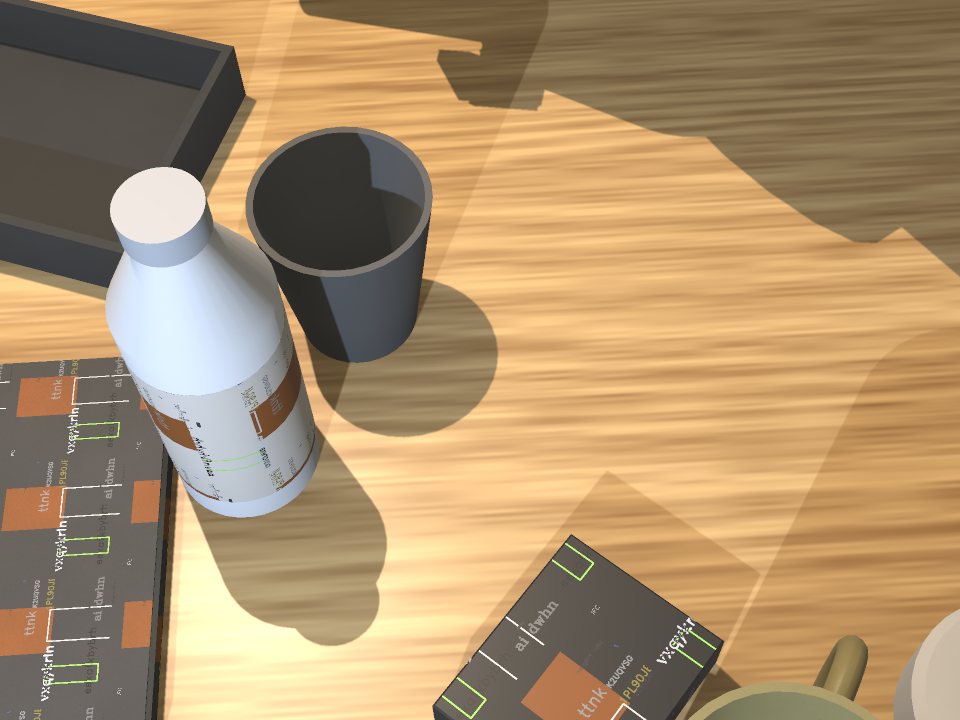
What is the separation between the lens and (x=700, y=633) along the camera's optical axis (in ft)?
1.67

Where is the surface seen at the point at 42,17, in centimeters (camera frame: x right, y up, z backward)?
(-21.4, 16.7, -67.1)

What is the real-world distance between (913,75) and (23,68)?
444mm

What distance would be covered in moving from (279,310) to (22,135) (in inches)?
10.14

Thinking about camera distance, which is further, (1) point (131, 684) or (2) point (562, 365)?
(2) point (562, 365)

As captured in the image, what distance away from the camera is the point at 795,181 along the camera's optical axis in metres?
0.65

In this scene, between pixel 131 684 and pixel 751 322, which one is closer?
pixel 131 684

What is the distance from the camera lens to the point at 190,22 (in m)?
0.71

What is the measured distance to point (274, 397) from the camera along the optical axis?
1.647ft

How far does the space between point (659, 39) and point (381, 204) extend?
0.20m

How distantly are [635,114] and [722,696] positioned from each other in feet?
1.12

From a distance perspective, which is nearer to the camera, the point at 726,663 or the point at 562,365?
the point at 726,663

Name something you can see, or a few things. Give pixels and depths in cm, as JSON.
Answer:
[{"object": "bottle", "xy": [209, 348], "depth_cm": 45.8}]

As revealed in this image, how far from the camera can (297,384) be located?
0.52 meters

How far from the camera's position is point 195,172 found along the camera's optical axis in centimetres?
64.5

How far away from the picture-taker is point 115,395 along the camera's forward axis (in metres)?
0.57

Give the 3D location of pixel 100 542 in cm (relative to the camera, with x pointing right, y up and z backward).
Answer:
(-14.9, -7.2, -54.0)

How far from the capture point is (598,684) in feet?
1.64
